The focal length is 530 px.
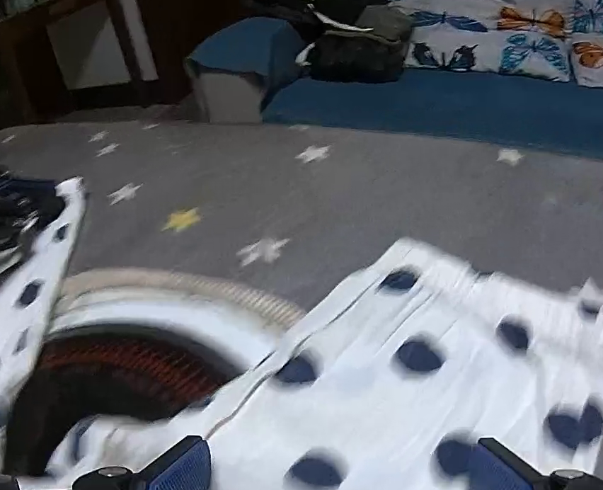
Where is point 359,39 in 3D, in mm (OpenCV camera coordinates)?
(146, -555, 1329)

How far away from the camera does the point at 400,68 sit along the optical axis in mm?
1391

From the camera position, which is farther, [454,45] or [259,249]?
[454,45]

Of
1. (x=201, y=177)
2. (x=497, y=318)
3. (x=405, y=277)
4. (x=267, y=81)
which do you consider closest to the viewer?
(x=497, y=318)

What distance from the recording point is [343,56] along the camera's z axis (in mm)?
1337

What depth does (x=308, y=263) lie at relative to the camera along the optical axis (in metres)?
0.274

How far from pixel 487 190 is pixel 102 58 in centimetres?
282.4

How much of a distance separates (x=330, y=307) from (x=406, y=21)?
4.517 feet

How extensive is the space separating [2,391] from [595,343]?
11.14 inches

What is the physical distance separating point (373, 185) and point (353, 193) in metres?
0.015

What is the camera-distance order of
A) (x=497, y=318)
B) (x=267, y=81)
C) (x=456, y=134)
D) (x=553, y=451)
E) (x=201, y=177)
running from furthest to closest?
(x=267, y=81), (x=456, y=134), (x=201, y=177), (x=497, y=318), (x=553, y=451)

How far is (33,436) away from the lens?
21.3 centimetres

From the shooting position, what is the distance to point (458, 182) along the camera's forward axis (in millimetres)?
312

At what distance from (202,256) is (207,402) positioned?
0.104m

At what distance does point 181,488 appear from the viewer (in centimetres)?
11.0

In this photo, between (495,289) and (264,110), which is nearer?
(495,289)

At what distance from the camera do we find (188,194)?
1.180 ft

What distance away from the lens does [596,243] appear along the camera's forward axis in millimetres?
246

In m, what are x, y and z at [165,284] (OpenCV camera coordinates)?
(-0.075, 0.020, 0.282)

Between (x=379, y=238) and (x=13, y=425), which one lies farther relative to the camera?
(x=379, y=238)

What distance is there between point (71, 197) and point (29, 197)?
0.036 meters

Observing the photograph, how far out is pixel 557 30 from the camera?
1323 millimetres

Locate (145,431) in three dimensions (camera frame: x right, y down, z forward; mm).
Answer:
(-67, 76, 204)
